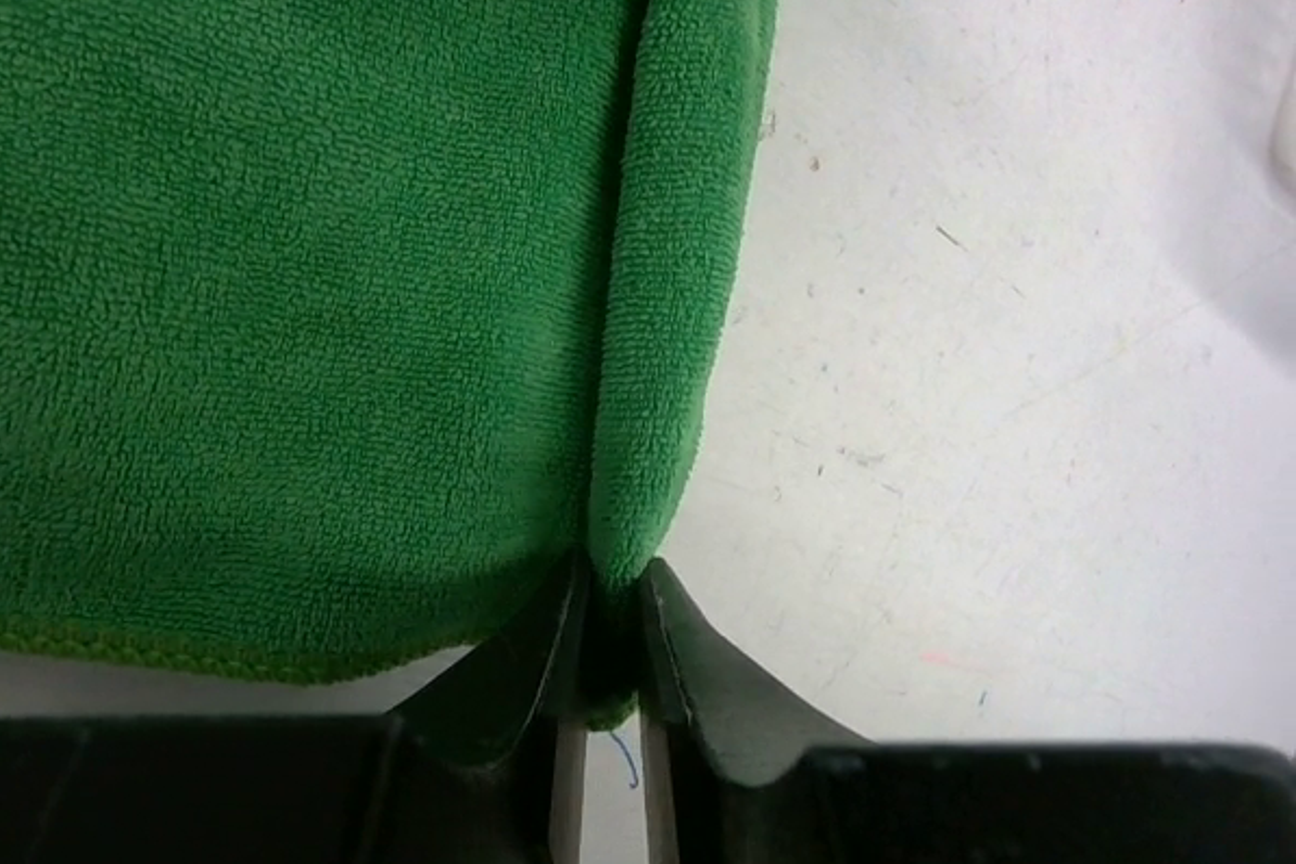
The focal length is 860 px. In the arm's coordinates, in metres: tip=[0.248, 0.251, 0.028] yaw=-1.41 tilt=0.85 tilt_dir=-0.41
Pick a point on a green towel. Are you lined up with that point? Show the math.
Green towel: pixel (324, 250)
Spot straight below the gripper: (610, 578)
Offset right in the picture ≈ -0.043 m
Offset up in the picture ≈ 0.055 m
Picture right, in the arm's axes = (cos(yaw), sin(yaw)) = (cos(-1.41), sin(-1.41)) = (0.160, -0.987)
Picture up, in the arm's axes = (-sin(yaw), cos(yaw)) = (0.987, 0.160)
Move = offset right × picture right + offset up × picture up = -0.043 × (0.160, -0.987) + 0.055 × (0.987, 0.160) = (0.047, 0.051) m
Goal = tip + move = (0.248, 0.251) + (0.047, 0.051) = (0.295, 0.302) m
Distance to move = √(0.047² + 0.051²) = 0.069 m
Lined up (within 0.02 m)? 0.069 ≥ 0.02, so no
